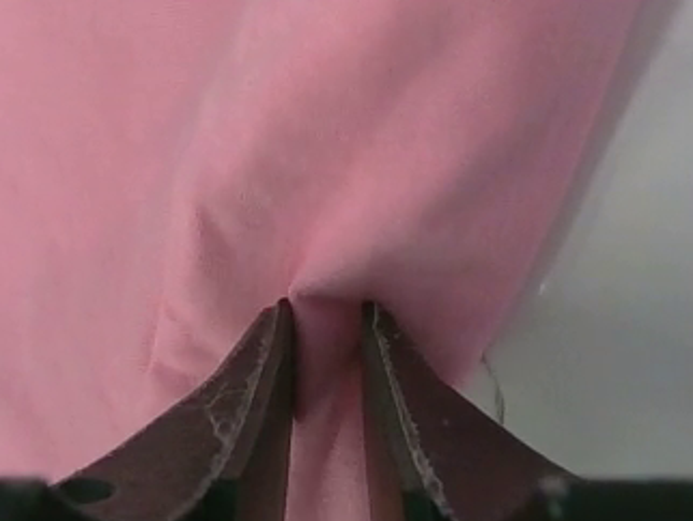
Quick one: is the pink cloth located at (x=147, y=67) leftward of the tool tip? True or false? true
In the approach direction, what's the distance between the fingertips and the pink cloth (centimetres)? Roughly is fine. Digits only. 6
